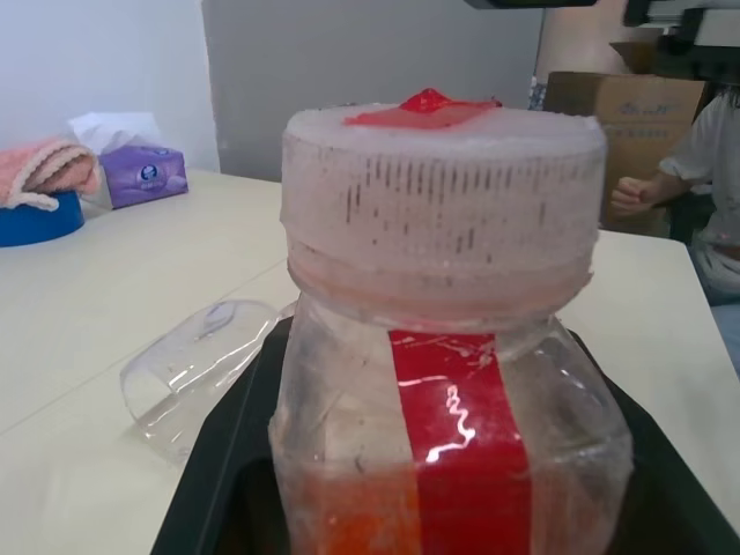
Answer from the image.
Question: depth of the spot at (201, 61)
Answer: The depth is 79.2 cm.

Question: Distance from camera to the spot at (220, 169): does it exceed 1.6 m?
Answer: no

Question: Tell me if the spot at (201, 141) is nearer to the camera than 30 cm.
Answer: no

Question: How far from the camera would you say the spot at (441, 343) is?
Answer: Looks like 6.3 cm.

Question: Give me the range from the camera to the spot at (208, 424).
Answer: Maybe 6.7 cm.

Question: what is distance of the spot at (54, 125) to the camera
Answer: 59.5 cm from the camera.

